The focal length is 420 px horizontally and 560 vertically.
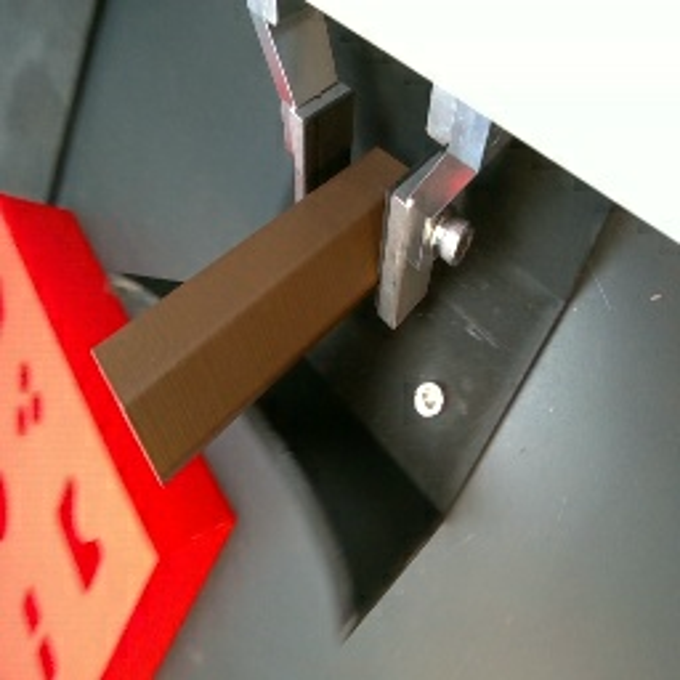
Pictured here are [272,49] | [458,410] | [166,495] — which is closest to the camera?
[272,49]

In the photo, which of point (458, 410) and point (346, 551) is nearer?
point (346, 551)

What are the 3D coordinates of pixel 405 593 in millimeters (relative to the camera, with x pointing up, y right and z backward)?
(-77, 30, -170)

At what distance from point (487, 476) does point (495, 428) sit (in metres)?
0.01

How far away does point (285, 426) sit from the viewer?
13.9 cm

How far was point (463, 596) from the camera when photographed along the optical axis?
15.7cm

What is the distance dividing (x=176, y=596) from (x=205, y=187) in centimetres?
16.6

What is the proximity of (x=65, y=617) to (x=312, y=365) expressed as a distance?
0.17 meters

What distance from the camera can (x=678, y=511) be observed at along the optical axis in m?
0.12

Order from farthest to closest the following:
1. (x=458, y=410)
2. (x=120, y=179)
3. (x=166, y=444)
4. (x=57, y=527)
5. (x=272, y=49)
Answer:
(x=120, y=179) → (x=57, y=527) → (x=458, y=410) → (x=272, y=49) → (x=166, y=444)

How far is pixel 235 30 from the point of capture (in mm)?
222

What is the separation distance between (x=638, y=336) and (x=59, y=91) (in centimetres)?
36.0

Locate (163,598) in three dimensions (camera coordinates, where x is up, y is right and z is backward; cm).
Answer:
(-9.6, -8.4, -20.6)

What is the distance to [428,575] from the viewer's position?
0.17 m

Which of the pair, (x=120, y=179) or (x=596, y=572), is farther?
(x=120, y=179)

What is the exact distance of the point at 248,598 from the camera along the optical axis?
0.22 meters

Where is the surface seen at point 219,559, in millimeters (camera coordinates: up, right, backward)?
(-89, -62, -227)

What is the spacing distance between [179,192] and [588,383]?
220mm

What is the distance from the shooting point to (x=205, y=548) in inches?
8.26

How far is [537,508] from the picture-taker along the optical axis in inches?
5.65

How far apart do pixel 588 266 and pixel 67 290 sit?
0.899 feet

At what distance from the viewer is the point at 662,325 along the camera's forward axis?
12.5 cm
